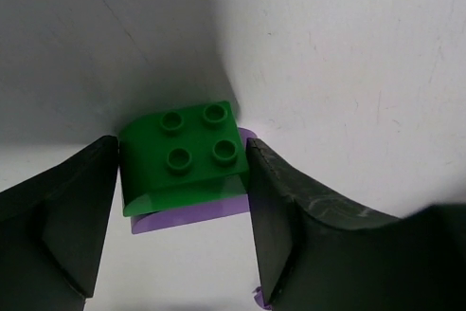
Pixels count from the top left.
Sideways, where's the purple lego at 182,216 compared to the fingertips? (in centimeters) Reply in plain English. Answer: 0.1 cm right or so.
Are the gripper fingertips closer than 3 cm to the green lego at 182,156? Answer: yes
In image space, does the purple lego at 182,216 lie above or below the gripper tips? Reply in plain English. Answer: The purple lego at 182,216 appears below the gripper tips in the picture.
